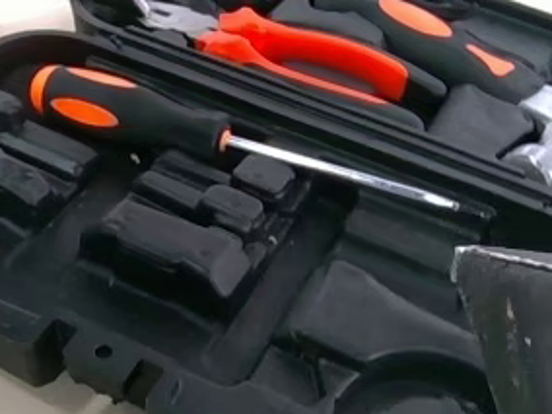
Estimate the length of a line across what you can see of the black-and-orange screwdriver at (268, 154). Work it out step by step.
True span ~ 16.7 cm
Edge pixels: (32, 84), (456, 211)
Apparent span = sqrt((456 - 32)**2 + (211 - 84)**2) = 443 px
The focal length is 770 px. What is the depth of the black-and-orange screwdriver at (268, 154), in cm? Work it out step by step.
Distance = focal length * true span / apparent span = 770 * 16.7 / 443 = 29.0 cm
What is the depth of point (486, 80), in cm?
32.5
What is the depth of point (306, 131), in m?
0.293
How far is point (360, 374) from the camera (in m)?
0.219
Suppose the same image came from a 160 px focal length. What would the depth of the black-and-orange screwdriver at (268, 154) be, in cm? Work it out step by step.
Distance = focal length * true span / apparent span = 160 * 16.7 / 443 = 6.0 cm
